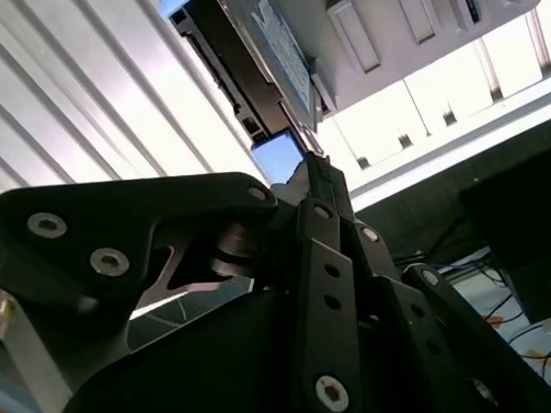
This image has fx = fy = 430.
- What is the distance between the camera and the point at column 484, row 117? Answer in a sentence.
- It's roughly 13.9 inches from the lens.
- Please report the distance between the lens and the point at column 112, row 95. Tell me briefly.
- 14.1 inches or so.
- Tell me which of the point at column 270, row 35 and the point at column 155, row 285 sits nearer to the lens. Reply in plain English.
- The point at column 155, row 285, by the look of it.
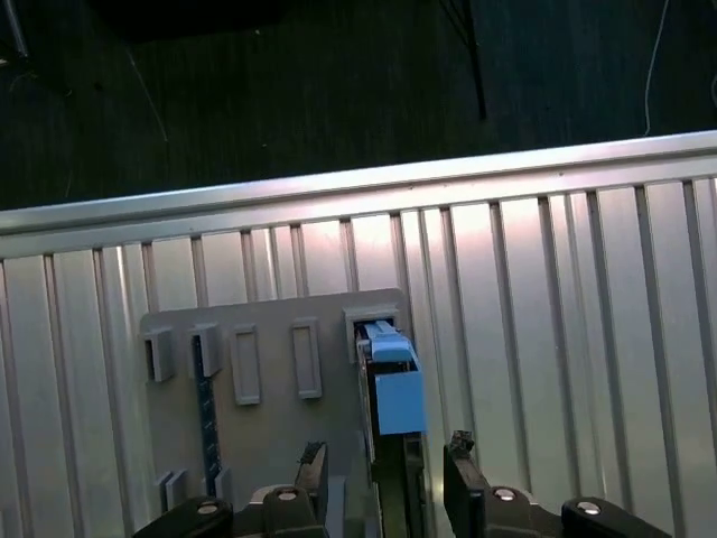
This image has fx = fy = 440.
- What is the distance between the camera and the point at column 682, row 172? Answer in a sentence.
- It's roughly 14.0 inches from the lens.
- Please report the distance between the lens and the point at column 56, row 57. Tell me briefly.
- 45.7 inches or so.
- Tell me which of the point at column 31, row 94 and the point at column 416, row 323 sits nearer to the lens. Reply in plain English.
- The point at column 416, row 323, by the look of it.
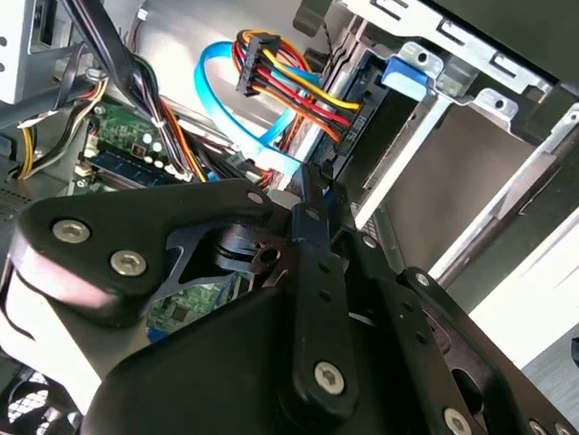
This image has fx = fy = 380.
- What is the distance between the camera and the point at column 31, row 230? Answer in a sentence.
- It's roughly 2.6 inches from the lens.
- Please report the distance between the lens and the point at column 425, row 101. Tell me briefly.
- 6.0 inches or so.
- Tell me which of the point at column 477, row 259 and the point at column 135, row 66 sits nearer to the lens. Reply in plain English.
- The point at column 477, row 259, by the look of it.
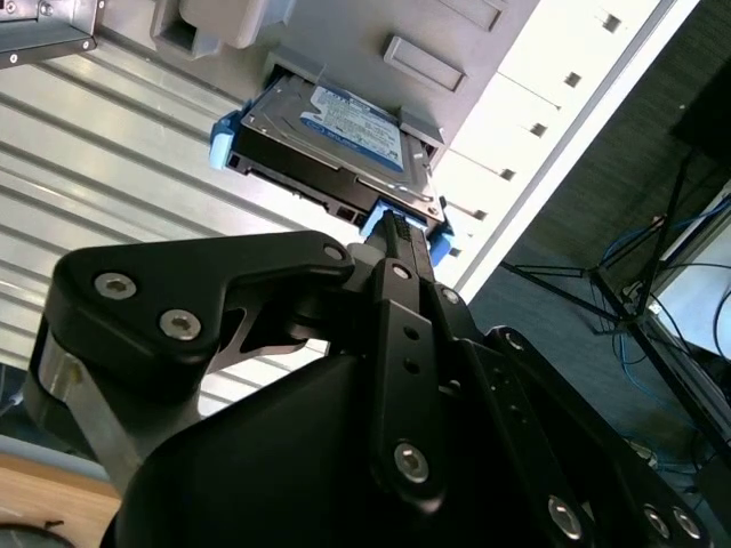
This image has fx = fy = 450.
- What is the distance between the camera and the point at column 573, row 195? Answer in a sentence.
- It's roughly 48.1 inches from the lens.
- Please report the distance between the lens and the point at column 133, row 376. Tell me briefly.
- 2.8 inches or so.
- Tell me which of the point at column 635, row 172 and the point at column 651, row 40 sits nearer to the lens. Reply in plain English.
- The point at column 651, row 40, by the look of it.
